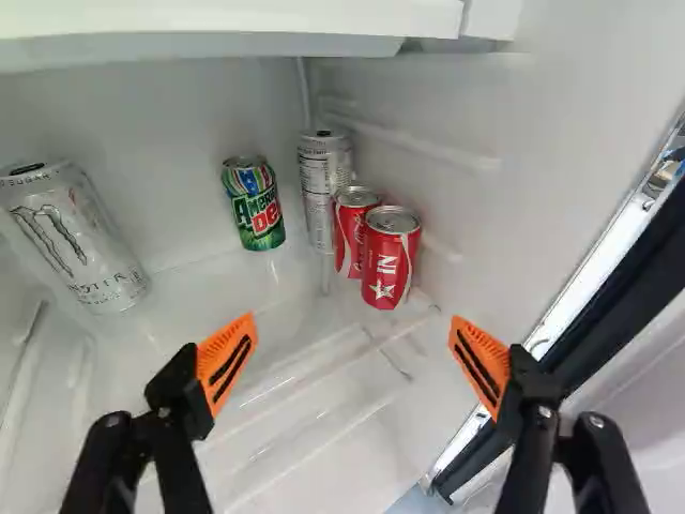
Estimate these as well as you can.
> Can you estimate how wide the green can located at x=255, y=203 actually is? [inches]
Approximately 2.4 inches.
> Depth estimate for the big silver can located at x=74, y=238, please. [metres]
About 0.223 metres from the camera.
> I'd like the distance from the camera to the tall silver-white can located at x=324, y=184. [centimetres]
Somewhere near 30.1 centimetres.
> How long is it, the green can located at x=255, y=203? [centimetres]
It comes to about 12.6 centimetres.
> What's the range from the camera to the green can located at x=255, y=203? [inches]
12.7 inches, roughly.
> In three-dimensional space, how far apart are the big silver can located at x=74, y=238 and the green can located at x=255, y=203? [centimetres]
Around 17.1 centimetres, point to point.
